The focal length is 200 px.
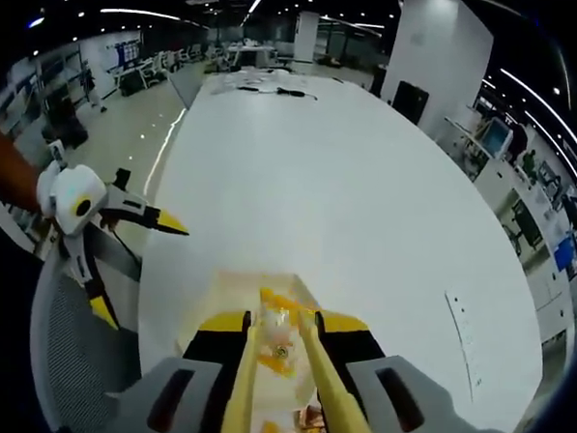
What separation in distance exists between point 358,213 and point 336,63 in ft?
20.59

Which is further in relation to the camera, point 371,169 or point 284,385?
point 371,169

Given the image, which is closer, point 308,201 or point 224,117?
point 308,201

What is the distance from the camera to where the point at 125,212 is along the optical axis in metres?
0.21

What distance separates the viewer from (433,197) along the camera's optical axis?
51.5 centimetres

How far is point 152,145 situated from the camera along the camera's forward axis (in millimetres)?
2081

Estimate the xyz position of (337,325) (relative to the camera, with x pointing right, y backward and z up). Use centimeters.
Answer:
(2.3, -8.3, -5.0)

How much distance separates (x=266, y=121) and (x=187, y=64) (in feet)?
20.99

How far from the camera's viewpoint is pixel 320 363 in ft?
0.20

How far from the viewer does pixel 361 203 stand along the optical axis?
45.1cm

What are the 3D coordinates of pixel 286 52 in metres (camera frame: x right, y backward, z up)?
(-0.030, -4.250, 4.480)

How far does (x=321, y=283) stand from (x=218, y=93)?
3.335ft

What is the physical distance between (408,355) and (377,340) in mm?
72

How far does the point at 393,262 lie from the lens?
1.175 ft

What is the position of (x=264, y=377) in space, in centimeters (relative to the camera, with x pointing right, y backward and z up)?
(-3.2, -21.1, -21.7)

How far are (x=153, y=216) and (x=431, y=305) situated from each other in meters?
0.50

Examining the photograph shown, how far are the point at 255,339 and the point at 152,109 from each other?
4.30 m

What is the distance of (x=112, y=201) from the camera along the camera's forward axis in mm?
196

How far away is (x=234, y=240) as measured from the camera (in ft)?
1.16

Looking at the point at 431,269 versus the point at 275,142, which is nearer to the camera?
the point at 431,269

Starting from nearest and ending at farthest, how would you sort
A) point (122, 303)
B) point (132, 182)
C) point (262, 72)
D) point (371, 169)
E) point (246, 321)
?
point (246, 321), point (371, 169), point (122, 303), point (262, 72), point (132, 182)

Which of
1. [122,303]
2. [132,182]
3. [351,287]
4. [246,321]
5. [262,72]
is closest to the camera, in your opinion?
[246,321]

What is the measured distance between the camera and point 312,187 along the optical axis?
0.46 meters
